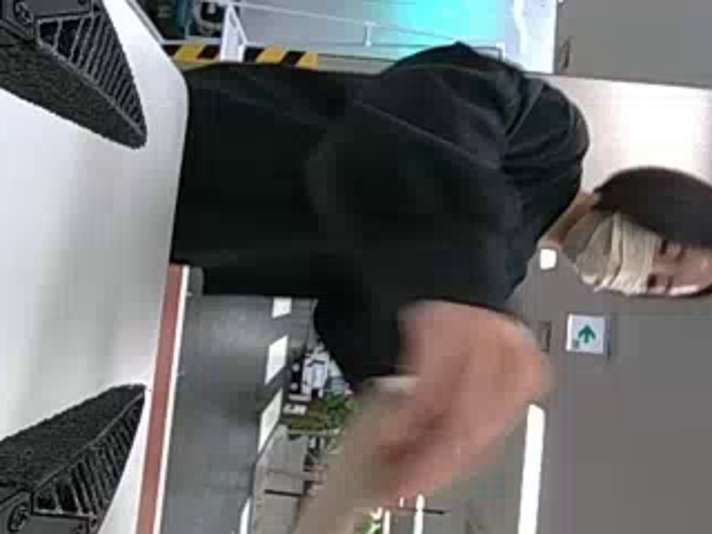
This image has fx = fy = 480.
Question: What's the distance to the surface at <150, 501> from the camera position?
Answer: Roughly 2.72 m.

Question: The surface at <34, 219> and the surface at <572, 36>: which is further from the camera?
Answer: It's the surface at <572, 36>.

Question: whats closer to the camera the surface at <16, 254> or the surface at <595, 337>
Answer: The surface at <16, 254> is nearer the lens.

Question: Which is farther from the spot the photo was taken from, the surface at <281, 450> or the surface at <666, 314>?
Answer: Looks like the surface at <281, 450>.

